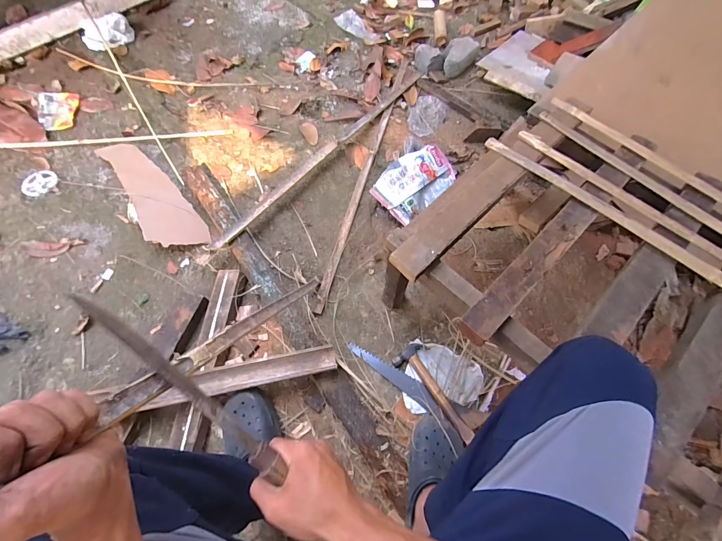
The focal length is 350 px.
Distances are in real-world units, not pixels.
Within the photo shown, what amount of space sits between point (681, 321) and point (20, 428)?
1238 millimetres

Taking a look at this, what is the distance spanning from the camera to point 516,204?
1.045m

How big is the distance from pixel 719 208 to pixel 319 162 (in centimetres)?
96.0

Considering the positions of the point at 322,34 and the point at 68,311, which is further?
the point at 322,34

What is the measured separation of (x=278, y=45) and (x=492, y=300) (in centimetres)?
133.7

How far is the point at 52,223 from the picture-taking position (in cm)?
101.9

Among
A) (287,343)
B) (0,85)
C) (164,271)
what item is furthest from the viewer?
(0,85)

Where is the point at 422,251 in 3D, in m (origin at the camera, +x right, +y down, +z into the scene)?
(0.115, -0.035, 0.649)

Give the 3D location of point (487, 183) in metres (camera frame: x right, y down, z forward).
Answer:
(0.260, -0.179, 0.718)

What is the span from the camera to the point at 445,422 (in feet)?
2.502

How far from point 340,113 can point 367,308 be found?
730 millimetres

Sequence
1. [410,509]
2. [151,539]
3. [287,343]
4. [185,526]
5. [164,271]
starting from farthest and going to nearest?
[164,271], [287,343], [410,509], [185,526], [151,539]

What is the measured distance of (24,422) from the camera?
22.3 centimetres

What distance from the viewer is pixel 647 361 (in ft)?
2.881

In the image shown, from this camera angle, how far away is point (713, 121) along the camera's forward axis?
1.248 meters

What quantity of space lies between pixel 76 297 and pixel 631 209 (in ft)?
2.931

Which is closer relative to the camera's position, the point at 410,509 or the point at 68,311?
the point at 410,509

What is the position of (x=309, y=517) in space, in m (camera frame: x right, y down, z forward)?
(-0.048, 0.231, 0.327)

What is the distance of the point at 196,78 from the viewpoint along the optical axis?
1.293m

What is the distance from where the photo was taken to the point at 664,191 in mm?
698

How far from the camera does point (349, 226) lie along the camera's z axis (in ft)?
3.358

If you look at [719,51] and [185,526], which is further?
[719,51]

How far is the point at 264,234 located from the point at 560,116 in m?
0.810
